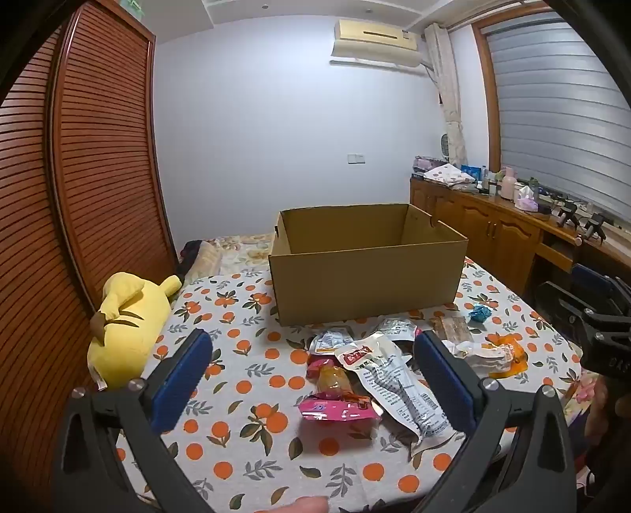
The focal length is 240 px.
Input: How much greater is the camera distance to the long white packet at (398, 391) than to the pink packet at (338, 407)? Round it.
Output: 0.03 meters.
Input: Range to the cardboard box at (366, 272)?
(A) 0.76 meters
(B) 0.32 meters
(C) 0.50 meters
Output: (B)
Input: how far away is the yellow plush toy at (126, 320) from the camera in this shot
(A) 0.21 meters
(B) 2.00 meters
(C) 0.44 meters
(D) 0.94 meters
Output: (C)
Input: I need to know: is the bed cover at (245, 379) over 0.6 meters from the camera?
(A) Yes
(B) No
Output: (B)
